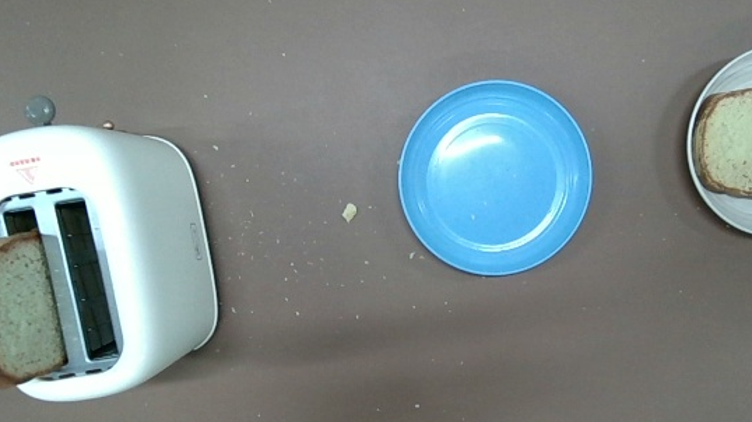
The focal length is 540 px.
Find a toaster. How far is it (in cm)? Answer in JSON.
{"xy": [108, 194], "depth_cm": 42.1}
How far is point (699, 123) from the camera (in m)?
0.557
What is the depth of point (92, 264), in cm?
44.6
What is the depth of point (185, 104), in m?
0.571
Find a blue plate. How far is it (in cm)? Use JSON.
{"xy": [496, 159], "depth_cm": 56.9}
